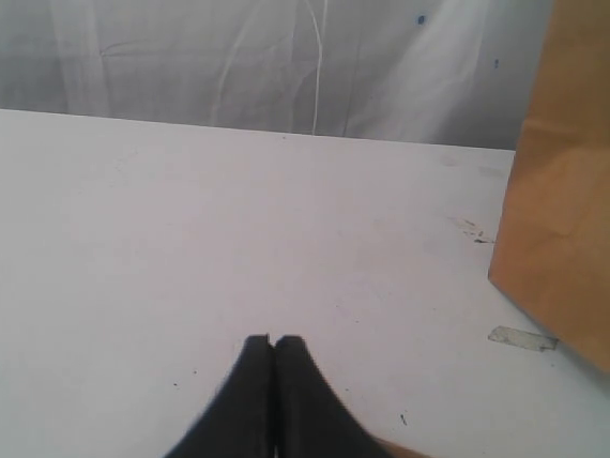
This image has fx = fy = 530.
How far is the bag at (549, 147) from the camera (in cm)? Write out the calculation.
Physical size ≈ 22.7 cm
Endpoints: (549, 21), (549, 331)
Size in the image = 331 - 21 = 310 px
Distance from the camera = focal length · physical size / size in the image = 530 · 22.7 / 310 = 38.8 cm
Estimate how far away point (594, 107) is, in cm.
35.9
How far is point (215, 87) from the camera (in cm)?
78.5
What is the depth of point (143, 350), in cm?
35.5
